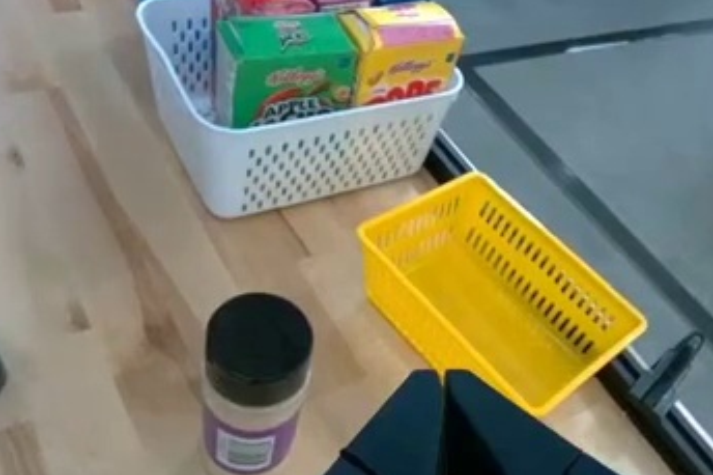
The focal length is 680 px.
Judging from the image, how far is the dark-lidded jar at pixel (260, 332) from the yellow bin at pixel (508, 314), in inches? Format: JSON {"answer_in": 8.6}
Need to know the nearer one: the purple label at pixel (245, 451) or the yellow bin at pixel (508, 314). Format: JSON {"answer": "purple label"}
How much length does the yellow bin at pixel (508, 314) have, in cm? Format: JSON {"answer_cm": 16.1}
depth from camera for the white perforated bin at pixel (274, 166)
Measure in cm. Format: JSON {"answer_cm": 42.5}
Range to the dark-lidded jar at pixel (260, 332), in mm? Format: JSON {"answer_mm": 281}
